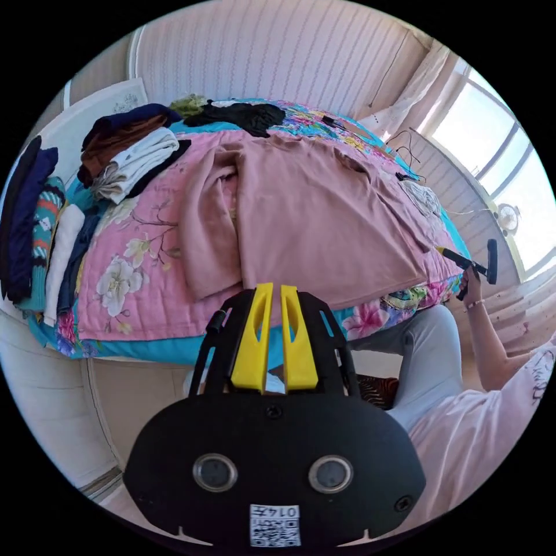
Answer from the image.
Relative to the camera, point (168,341) is deeper than point (250,381) by 7.8 in.
Between point (231,217) and point (208,286), the one closer to the camera is point (208,286).
Measured in 3D, the distance from point (157,259) to point (250,381) is 13.1 in.
From where the picture was taken, point (412,313) is about 16.6 in away.
